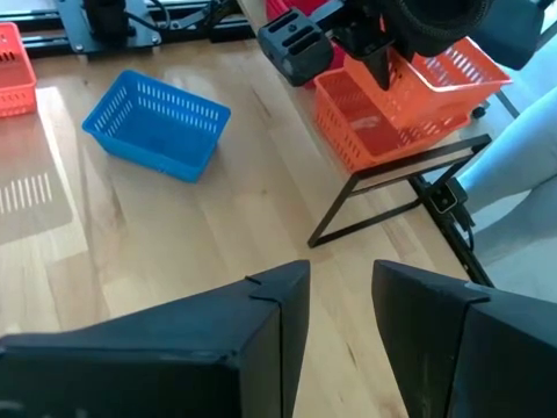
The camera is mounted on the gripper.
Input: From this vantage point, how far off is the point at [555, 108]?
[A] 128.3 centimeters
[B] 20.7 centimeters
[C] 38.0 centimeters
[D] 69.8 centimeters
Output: D
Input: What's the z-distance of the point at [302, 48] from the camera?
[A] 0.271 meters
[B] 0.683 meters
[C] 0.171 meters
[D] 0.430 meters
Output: A
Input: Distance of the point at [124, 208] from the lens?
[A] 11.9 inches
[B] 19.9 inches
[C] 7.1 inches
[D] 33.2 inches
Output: B
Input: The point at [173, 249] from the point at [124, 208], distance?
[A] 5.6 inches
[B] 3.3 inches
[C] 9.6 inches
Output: B
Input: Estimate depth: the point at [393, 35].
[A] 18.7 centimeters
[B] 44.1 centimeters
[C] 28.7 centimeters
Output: C
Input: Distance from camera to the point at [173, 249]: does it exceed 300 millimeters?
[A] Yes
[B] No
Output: A
